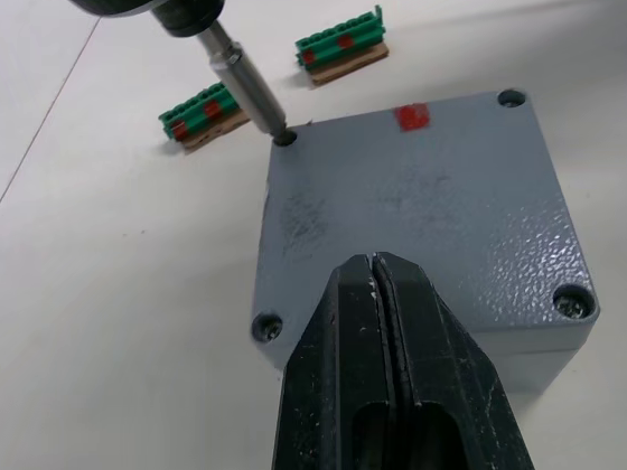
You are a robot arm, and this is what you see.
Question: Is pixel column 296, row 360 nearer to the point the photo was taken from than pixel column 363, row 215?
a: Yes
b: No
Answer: a

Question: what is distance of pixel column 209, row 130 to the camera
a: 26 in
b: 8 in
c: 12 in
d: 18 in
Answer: b

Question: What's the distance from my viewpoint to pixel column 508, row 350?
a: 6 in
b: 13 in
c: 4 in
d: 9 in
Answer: c

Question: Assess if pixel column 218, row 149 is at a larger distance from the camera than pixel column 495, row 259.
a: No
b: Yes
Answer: b

